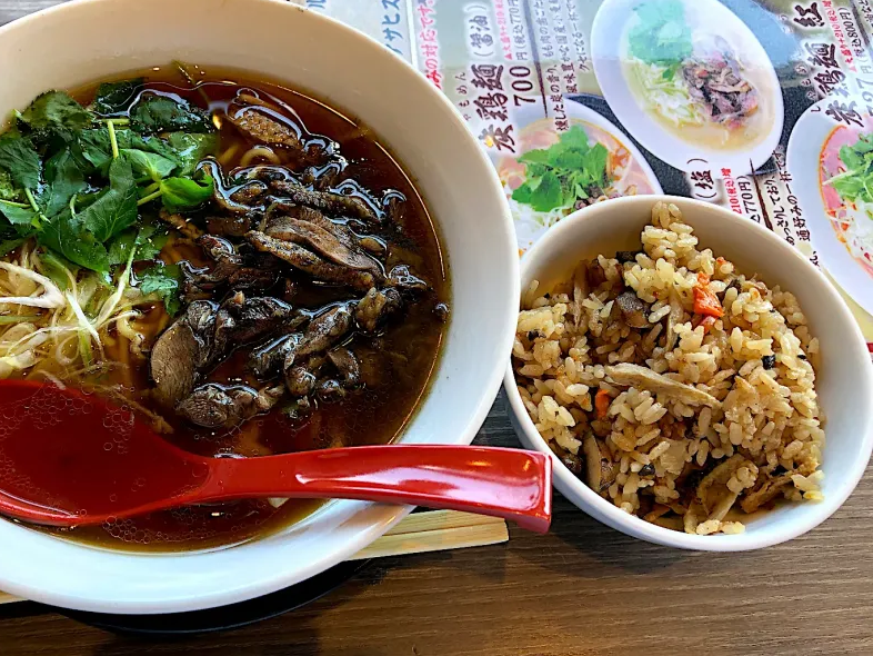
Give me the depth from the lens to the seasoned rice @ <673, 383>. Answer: About 271 millimetres
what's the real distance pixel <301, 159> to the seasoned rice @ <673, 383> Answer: About 133 millimetres
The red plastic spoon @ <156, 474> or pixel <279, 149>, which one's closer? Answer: The red plastic spoon @ <156, 474>
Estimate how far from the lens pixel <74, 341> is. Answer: About 274 millimetres
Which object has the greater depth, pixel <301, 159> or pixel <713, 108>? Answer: Pixel <713, 108>
